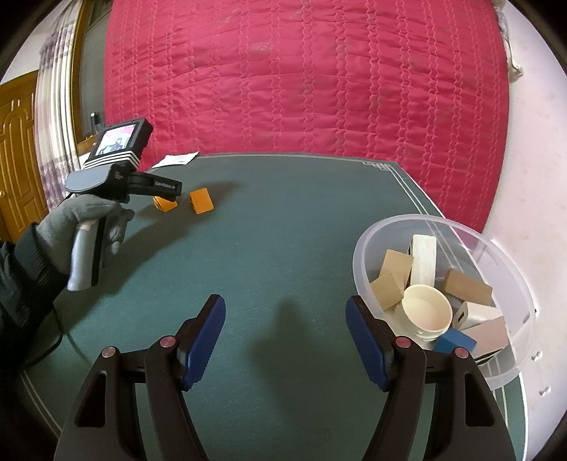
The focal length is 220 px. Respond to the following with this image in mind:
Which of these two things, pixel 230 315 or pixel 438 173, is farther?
pixel 438 173

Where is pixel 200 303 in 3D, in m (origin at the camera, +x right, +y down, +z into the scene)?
(-0.078, 0.059, 0.189)

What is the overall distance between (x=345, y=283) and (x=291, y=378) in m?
0.108

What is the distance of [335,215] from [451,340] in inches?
9.30

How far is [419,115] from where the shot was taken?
0.506 metres

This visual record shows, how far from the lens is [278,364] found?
14.2 centimetres

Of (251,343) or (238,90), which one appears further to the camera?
(238,90)

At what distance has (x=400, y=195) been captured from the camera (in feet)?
1.245

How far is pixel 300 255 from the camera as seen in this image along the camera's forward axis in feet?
0.803

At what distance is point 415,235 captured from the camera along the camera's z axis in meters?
0.196

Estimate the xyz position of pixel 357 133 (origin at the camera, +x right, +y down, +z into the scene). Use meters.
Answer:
(0.228, -0.329, 0.591)

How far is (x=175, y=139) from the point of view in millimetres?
683

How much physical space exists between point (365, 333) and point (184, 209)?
349 mm

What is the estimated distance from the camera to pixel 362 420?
101 mm

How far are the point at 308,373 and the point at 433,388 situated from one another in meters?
0.102

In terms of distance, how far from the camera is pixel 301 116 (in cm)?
59.4

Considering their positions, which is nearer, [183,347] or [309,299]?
[183,347]
